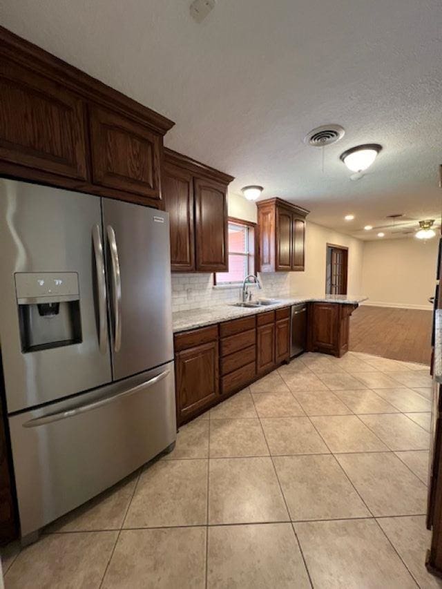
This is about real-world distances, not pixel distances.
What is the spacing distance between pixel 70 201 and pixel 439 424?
197 centimetres

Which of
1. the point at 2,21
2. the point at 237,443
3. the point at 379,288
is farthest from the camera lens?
the point at 379,288

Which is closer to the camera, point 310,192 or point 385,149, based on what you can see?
point 385,149

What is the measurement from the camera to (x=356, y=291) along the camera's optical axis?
8688mm

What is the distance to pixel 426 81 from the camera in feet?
4.60

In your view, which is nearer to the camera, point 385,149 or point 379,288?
point 385,149

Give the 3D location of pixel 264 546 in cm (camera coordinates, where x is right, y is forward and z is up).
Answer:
(21, 118, -125)

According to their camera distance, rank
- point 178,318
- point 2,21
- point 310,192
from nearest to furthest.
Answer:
point 2,21 → point 178,318 → point 310,192

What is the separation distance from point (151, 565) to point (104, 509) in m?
0.45

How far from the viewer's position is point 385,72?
4.38ft

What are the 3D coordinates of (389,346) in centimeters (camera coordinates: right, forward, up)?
(304, 432, -95)

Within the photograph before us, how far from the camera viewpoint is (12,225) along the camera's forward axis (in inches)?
41.5

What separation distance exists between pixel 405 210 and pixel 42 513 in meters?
6.11

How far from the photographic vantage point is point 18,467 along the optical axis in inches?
44.3

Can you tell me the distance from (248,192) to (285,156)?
0.79m

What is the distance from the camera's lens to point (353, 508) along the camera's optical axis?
1358 mm

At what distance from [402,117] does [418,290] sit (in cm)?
841

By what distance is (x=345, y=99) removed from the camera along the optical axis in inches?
60.6

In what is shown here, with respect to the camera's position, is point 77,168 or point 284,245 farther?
point 284,245

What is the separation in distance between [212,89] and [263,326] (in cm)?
228

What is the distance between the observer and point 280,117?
67.3 inches

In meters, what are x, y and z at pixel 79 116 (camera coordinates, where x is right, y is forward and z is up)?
(-0.77, 1.30, 0.97)

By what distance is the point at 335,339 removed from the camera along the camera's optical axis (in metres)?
3.71
